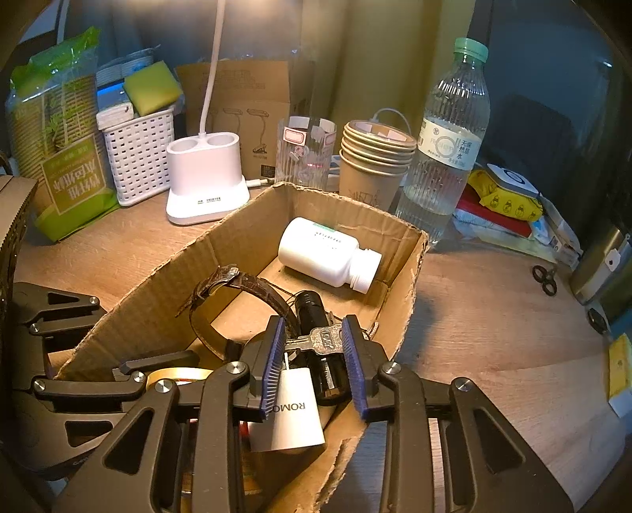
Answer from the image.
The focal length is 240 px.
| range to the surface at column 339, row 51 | 10.7 in. |
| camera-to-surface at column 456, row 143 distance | 6.6 in. |
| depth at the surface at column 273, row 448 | 3.3 in. |
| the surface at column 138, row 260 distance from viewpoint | 8.0 in. |
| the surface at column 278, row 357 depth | 3.7 in. |
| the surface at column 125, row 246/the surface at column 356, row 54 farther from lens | The surface at column 356, row 54. |
